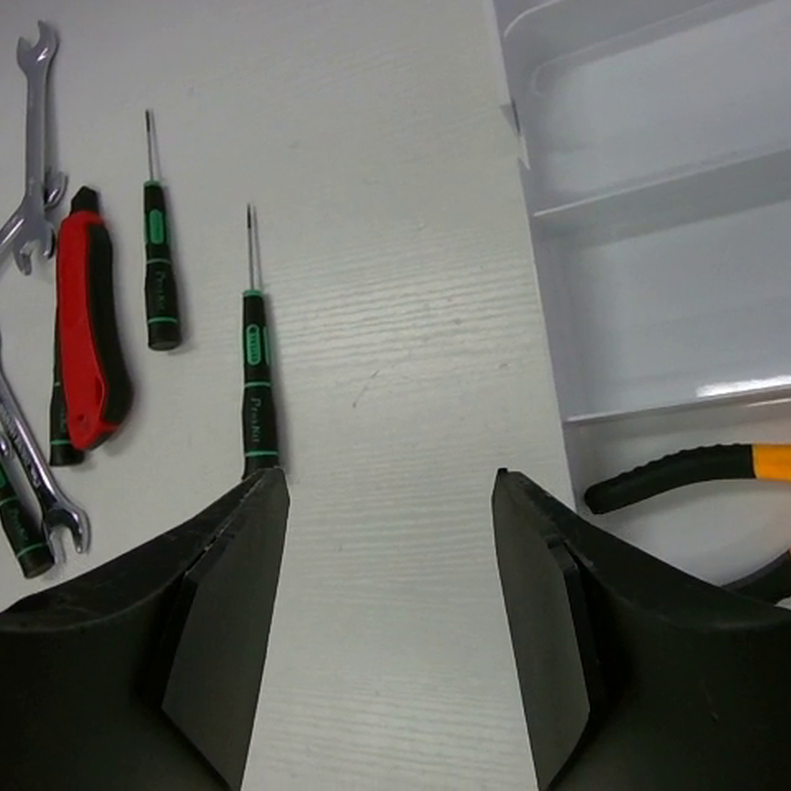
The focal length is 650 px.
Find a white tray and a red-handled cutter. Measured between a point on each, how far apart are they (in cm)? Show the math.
White tray: pixel (722, 182), depth: about 23.8 cm
Red-handled cutter: pixel (88, 322), depth: about 36.3 cm
Difference in the image plane: about 29.4 cm
Depth difference = 36.3 - 23.8 = 12.5 cm
Total distance = sqrt(difference in the image plane^2 + depth difference^2) = sqrt(29.4^2 + 12.5^2) = 31.9 cm
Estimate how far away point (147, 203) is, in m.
0.36
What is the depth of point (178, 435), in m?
0.35
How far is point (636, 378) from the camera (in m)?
0.26
